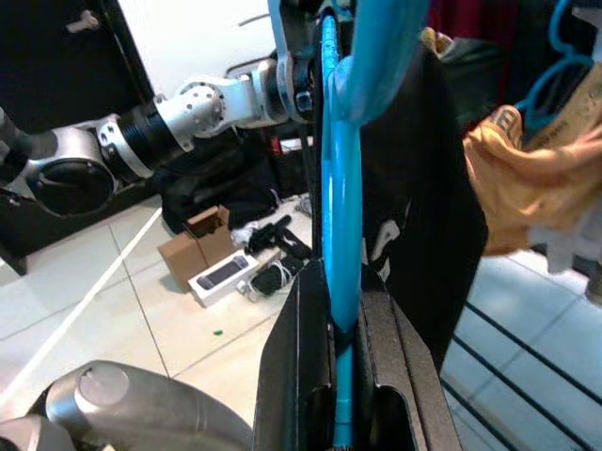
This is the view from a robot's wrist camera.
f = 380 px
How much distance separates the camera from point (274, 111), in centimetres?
35 cm
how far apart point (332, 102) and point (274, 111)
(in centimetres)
29 cm
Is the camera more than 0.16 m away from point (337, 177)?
Nope
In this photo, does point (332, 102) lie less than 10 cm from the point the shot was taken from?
Yep
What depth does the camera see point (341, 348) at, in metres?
0.07 m
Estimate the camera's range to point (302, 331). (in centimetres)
7 cm
